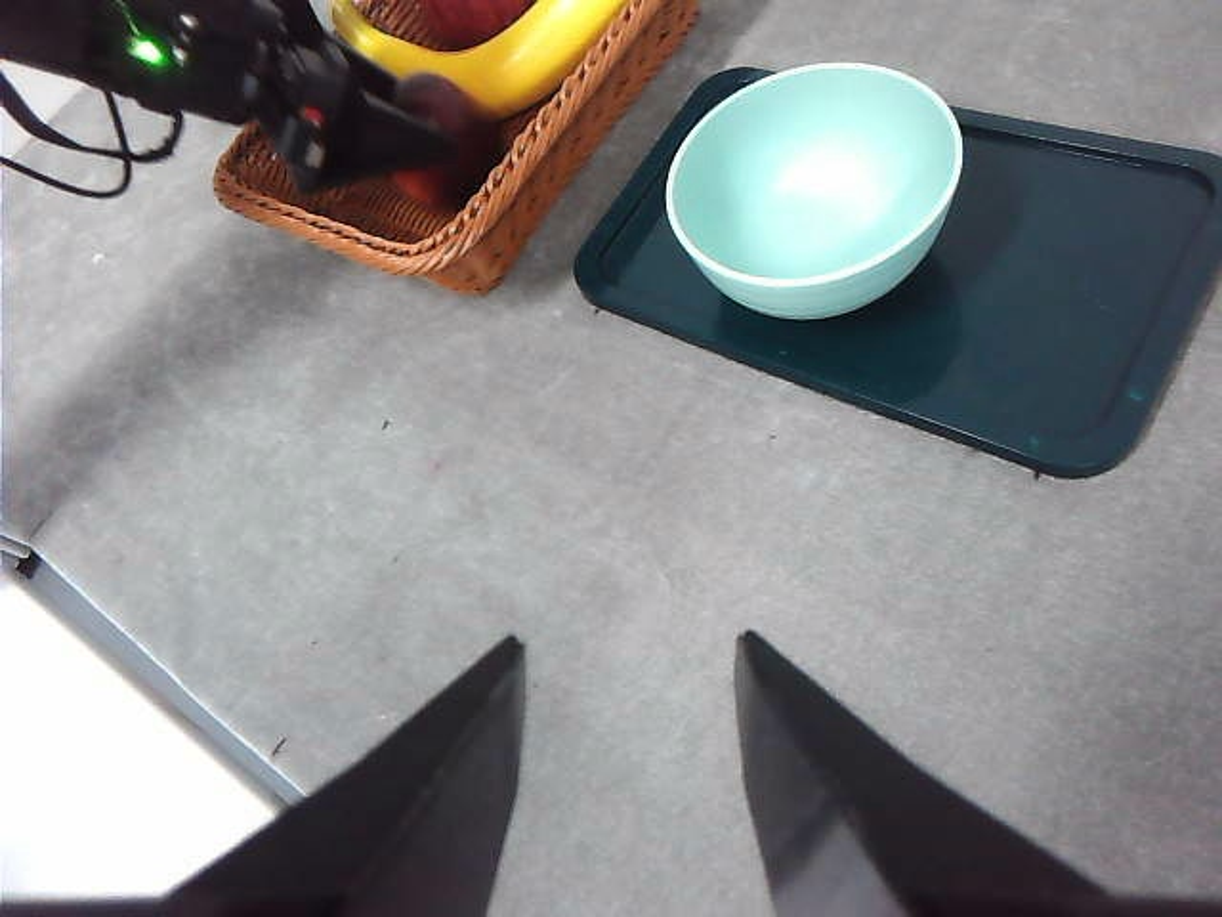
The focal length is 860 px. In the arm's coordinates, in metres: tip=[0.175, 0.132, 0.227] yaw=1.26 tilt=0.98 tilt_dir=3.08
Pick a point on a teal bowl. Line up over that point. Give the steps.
Teal bowl: at (812, 186)
Where the gripper would land: (832, 861)
Gap right in the image ≈ 0.028 m (measured in the arm's xy plane; from this camera angle, the point appears left of the landing spot)
Gap up in the image ≈ 0.285 m
Image right, in the arm's axes = (cos(yaw), sin(yaw)) = (cos(1.26), sin(1.26)) = (0.306, 0.952)
Image up, in the arm's axes = (-sin(yaw), cos(yaw)) = (-0.952, 0.306)
Move = gap right × image right + gap up × image up = 0.028 × (0.306, 0.952) + 0.285 × (-0.952, 0.306) = (-0.263, 0.114) m
Goal = tip + move = (0.175, 0.132) + (-0.263, 0.114) = (-0.088, 0.246) m
Length of the move = √((-0.263)² + 0.114²) = 0.287 m
Lined up before the move (within 0.02 m)? 0.287 ≥ 0.02, so no
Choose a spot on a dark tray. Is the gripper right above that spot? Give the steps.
Dark tray: at (1028, 344)
Where the gripper would land: (832, 861)
Gap right in the image ≈ 0.101 m
Gap up in the image ≈ 0.188 m
Image right, in the arm's axes = (cos(yaw), sin(yaw)) = (cos(1.26), sin(1.26)) = (0.306, 0.952)
Image up, in the arm's axes = (-sin(yaw), cos(yaw)) = (-0.952, 0.306)
Move = gap right × image right + gap up × image up = 0.101 × (0.306, 0.952) + 0.188 × (-0.952, 0.306) = (-0.148, 0.154) m
Goal = tip + move = (0.175, 0.132) + (-0.148, 0.154) = (0.027, 0.286) m
Length of the move = √((-0.148)² + 0.154²) = 0.214 m
Lined up (within 0.02 m)? 0.214 ≥ 0.02, so no
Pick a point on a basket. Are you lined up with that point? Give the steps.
Basket: at (625, 65)
Where the gripper would land: (832, 861)
Gap right in the image ≈ -0.059 m
Gap up in the image ≈ 0.389 m
Image right, in the arm's axes = (cos(yaw), sin(yaw)) = (cos(1.26), sin(1.26)) = (0.306, 0.952)
Image up, in the arm's axes = (-sin(yaw), cos(yaw)) = (-0.952, 0.306)
Move = gap right × image right + gap up × image up = -0.059 × (0.306, 0.952) + 0.389 × (-0.952, 0.306) = (-0.388, 0.063) m
Goal = tip + move = (0.175, 0.132) + (-0.388, 0.063) = (-0.213, 0.195) m
Length of the move = √((-0.388)² + 0.063²) = 0.393 m
Lined up (within 0.02 m)? 0.393 ≥ 0.02, so no
